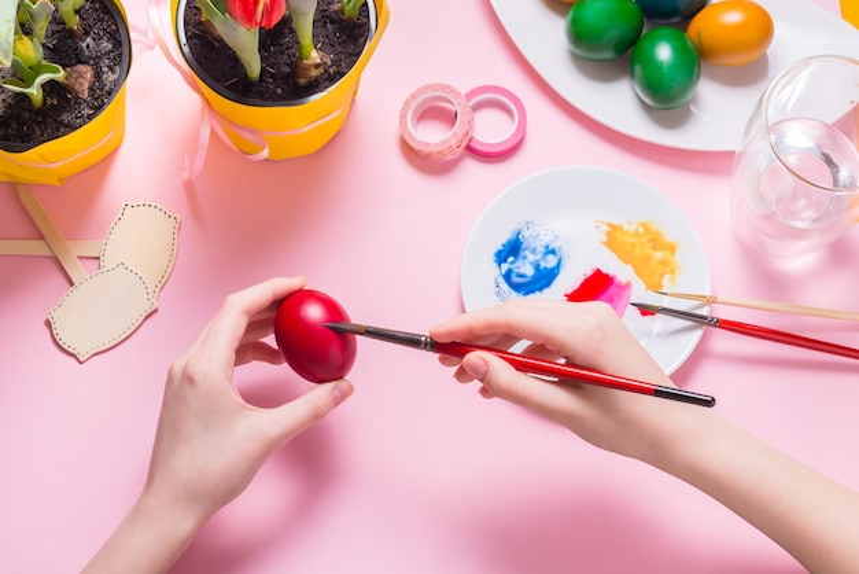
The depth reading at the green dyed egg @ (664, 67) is 79.8 cm.
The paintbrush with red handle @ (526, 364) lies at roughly 69.6 cm from the camera.
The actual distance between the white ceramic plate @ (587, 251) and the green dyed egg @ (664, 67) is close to 12.6 cm.
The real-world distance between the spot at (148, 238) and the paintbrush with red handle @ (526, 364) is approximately 27.1 cm.
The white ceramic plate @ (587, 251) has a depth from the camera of 81.5 cm.
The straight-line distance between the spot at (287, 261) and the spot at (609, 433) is 24.1 cm.
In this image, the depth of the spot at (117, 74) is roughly 78.0 cm.
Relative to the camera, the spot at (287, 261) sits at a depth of 81.7 cm.
